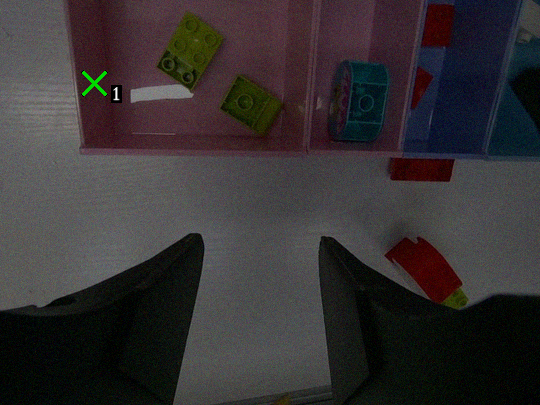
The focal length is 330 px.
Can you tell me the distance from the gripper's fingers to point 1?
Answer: Approximately 17.1 cm.
